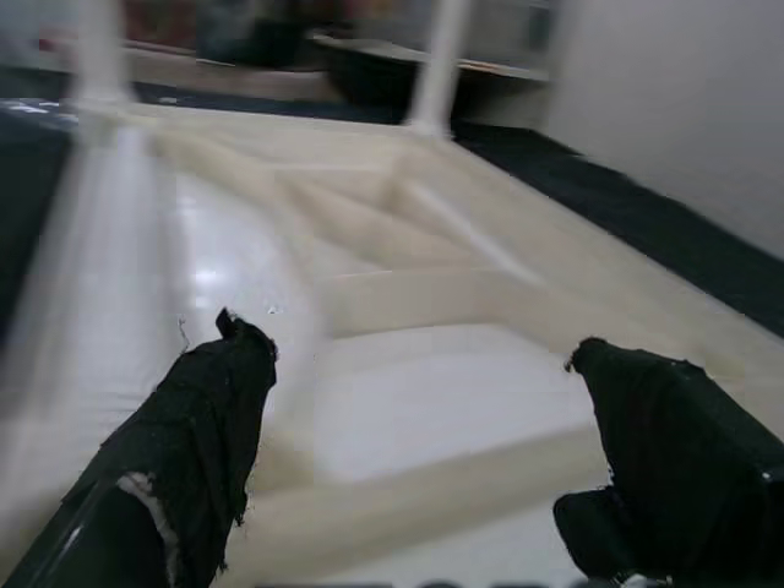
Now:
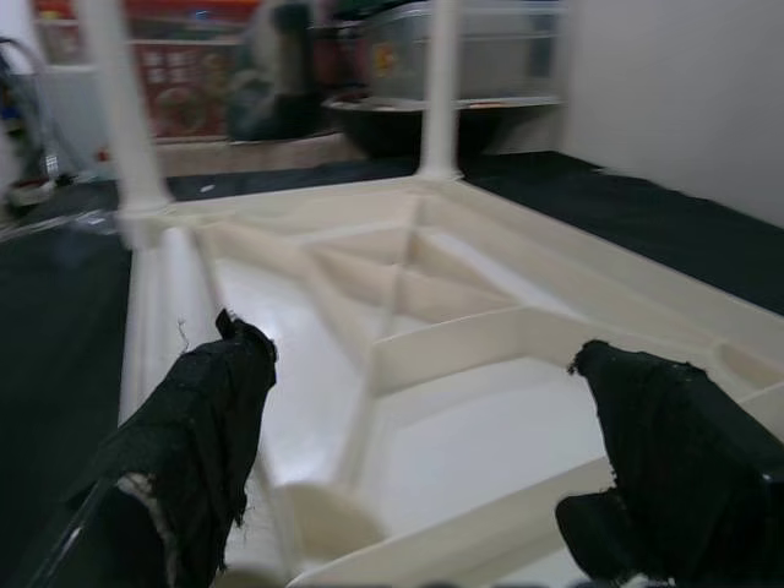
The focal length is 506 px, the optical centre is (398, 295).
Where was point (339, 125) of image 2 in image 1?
[321, 63]
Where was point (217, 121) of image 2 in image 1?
[183, 32]
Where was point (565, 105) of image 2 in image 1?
[554, 85]
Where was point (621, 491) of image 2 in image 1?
on the gripper
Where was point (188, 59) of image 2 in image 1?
out of view
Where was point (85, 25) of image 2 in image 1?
out of view
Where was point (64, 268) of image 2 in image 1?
[2, 155]
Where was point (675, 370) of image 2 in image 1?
on the gripper
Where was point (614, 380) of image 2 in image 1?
on the gripper
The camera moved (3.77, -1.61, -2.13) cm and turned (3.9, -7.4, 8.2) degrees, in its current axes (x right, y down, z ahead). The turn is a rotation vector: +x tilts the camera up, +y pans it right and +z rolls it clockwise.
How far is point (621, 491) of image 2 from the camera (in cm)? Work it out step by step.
In image 1: it moves with the camera, so can't triangulate
Depth by eye ≈ 8.8 cm
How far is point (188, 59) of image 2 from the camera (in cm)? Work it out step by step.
In image 1: out of view, so can't triangulate
Depth by eye ≈ 95.7 cm
